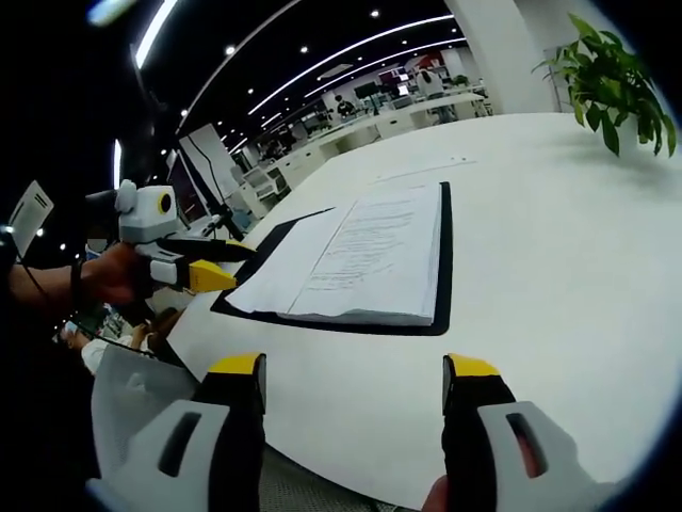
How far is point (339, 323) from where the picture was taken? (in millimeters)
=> 252 mm
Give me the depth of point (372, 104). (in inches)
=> 187.4 in
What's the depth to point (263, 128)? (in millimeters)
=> 4804 mm
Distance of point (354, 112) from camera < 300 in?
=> Yes
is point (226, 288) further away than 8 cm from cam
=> Yes
